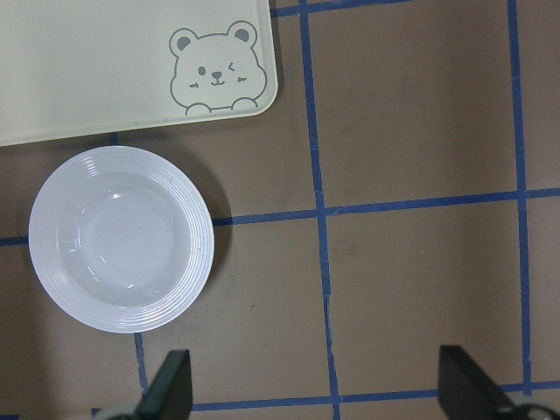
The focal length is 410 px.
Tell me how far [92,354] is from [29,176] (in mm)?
242

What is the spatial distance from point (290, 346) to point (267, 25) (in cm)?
38.9

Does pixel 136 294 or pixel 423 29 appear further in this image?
pixel 136 294

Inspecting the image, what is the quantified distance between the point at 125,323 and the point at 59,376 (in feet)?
0.45

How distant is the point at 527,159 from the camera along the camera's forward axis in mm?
475

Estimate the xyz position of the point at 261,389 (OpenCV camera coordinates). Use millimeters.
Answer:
(-26, 229, 519)

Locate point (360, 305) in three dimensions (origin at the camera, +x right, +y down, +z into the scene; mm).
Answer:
(97, 118, 502)

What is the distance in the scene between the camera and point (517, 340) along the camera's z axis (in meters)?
0.50

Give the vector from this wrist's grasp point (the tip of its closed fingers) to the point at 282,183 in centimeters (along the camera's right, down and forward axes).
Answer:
(-1.1, -9.0, 33.4)

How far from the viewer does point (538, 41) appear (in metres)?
0.46

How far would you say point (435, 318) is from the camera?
19.63 inches

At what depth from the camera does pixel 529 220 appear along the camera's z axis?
482 mm

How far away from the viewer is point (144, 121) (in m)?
0.49

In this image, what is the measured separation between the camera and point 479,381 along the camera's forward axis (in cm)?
11.9

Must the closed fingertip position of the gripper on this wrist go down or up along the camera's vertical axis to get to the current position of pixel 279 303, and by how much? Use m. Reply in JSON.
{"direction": "down", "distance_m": 0.059}

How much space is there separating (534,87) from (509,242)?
0.601 feet

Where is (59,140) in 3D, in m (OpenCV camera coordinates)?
(-0.275, -0.086, 0.504)

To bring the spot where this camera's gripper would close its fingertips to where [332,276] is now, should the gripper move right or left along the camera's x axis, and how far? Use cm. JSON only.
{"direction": "right", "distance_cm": 5.0}

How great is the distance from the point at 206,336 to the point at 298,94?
0.32 metres

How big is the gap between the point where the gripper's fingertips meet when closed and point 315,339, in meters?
0.37

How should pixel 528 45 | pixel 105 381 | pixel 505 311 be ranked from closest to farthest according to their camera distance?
pixel 528 45 < pixel 505 311 < pixel 105 381

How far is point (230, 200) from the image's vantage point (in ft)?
1.64

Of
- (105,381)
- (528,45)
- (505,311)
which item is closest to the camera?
(528,45)

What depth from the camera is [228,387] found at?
1.710 feet

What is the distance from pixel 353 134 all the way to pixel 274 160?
0.327ft

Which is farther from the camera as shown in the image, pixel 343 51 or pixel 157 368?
pixel 157 368
